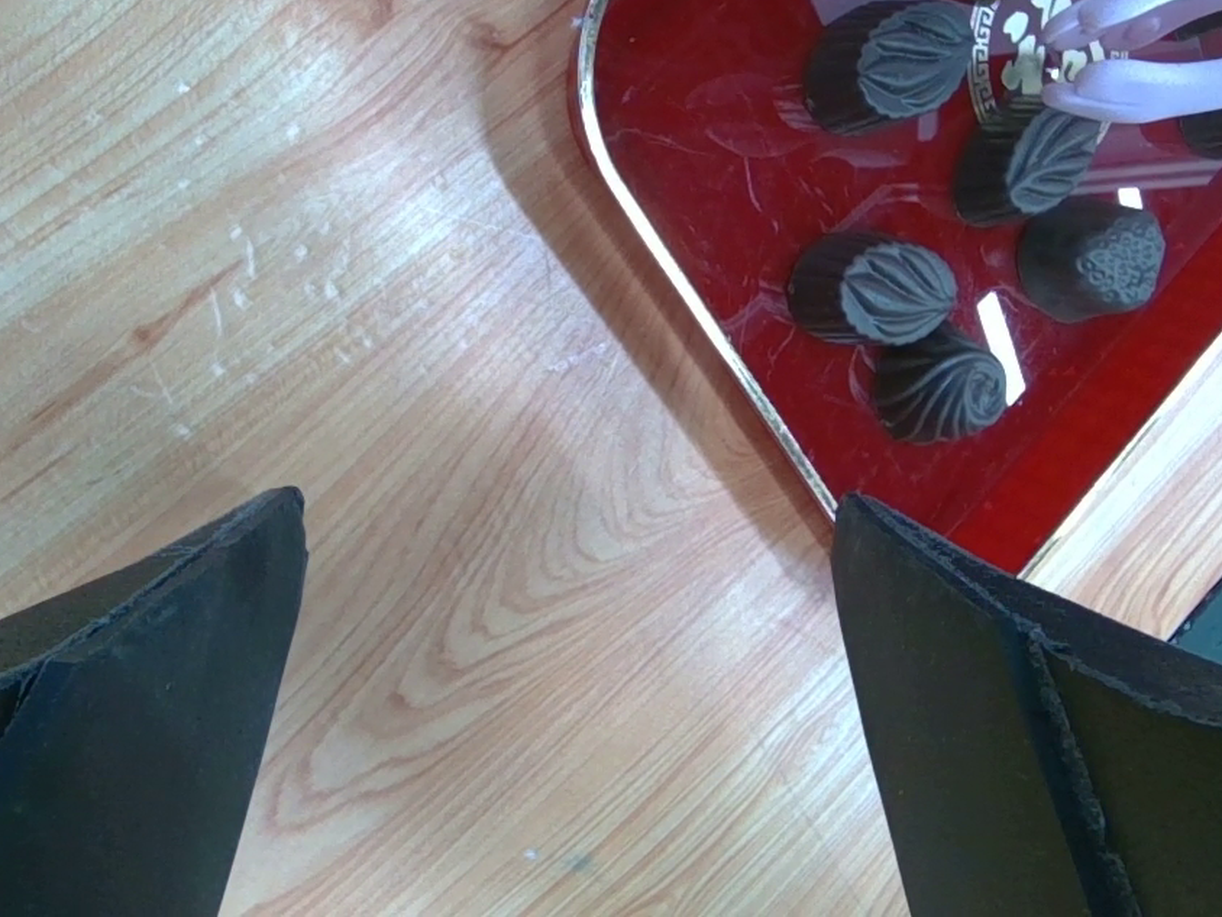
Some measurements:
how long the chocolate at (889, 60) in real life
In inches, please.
around 1.4 in
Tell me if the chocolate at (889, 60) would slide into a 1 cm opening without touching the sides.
no
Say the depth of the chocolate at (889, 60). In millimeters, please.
around 183 mm
